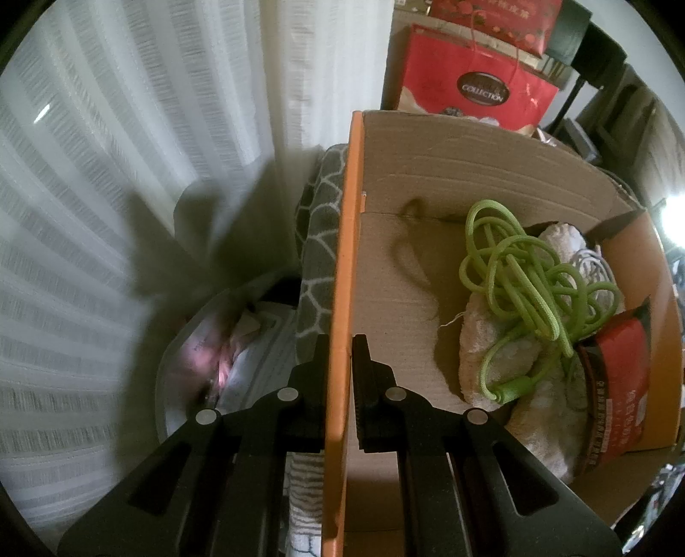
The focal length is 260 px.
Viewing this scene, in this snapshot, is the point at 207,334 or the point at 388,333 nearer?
the point at 388,333

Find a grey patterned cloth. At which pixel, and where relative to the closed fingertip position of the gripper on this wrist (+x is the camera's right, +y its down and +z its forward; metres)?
(317, 240), offset (-0.019, -0.063, 0.074)

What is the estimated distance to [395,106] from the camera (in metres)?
0.473

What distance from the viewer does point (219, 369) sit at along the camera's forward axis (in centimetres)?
42.9

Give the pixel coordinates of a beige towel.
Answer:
(479,344)

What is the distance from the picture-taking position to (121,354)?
217 millimetres

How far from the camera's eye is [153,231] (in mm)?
186

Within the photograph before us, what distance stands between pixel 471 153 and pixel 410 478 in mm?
173

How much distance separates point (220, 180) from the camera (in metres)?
0.230

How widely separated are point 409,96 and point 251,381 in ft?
2.077

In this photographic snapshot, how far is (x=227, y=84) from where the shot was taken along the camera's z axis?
0.143 metres

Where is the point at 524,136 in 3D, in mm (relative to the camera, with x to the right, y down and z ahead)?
(120, -92, 123)

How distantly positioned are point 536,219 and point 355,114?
17.8 cm

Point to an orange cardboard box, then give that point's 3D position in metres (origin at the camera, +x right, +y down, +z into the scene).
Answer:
(343, 274), at (0.001, -0.001, 0.084)

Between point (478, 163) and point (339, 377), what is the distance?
0.524 feet

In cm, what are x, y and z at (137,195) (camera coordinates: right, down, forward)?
(-15.8, -6.4, 15.3)

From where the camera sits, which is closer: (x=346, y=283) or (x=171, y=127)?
(x=346, y=283)

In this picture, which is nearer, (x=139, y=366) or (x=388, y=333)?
(x=388, y=333)

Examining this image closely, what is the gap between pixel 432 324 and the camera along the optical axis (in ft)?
0.558

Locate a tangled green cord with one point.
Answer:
(535, 274)

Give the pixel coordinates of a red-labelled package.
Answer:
(620, 377)

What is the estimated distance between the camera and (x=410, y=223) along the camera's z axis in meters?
0.199
